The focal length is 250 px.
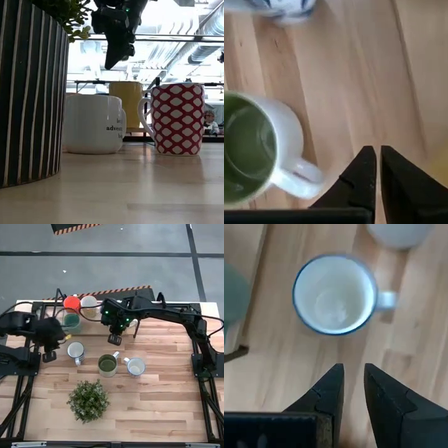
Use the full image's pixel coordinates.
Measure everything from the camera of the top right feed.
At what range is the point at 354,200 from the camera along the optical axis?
61mm

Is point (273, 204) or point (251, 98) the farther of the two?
point (273, 204)

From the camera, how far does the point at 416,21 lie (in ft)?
0.810

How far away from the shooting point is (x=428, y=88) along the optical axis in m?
0.243

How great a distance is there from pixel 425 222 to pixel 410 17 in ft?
0.761

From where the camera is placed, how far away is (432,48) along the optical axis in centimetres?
24.4

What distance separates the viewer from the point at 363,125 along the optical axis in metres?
0.293

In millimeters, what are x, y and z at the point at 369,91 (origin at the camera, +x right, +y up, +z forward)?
(39, 23, 293)

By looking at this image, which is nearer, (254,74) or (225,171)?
(225,171)

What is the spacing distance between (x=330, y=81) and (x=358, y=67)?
37mm

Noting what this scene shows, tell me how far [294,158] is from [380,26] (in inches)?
7.02

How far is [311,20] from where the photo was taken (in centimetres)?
30.4

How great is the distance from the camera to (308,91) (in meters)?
0.301

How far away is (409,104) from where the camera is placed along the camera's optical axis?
288mm

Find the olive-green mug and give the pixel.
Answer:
(225, 148)

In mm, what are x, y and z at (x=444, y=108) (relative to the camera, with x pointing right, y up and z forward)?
(106, 4, 241)

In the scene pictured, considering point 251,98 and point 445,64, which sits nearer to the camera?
point 251,98

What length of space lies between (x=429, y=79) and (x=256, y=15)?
215mm
